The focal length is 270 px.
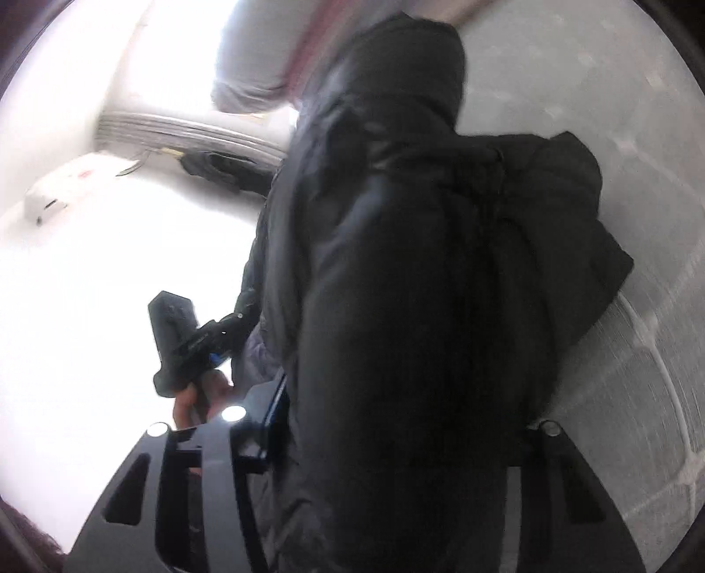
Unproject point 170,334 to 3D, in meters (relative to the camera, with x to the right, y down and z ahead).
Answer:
(-0.190, 0.040, 0.235)

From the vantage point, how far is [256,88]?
0.483m

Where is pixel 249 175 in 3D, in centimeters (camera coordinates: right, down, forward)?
(-83.2, -95.7, 189.9)

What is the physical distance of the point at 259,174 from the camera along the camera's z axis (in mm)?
1920

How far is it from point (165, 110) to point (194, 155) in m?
0.585

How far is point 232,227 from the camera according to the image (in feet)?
5.612

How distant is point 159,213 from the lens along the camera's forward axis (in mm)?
1416

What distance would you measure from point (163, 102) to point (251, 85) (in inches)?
80.56

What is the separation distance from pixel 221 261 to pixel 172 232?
0.393 m

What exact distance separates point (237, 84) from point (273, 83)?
0.088 m

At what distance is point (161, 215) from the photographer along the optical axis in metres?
1.408

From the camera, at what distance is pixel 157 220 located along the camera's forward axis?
4.471ft

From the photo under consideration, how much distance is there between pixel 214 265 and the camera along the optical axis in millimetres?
1410

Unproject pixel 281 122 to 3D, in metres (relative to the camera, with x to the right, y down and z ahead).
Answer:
(-0.585, -1.404, 1.827)

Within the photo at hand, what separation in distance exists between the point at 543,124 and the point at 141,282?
1516mm

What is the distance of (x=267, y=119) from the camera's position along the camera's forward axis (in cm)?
178.9

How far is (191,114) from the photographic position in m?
1.595
